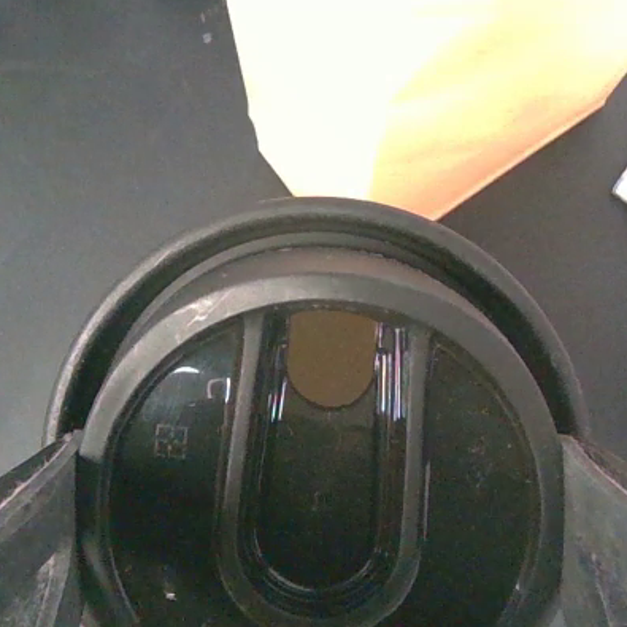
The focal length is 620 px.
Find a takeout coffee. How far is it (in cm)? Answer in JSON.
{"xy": [316, 396], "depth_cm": 9.3}
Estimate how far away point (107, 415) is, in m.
0.09
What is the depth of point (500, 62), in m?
0.24
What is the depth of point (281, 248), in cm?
9.7
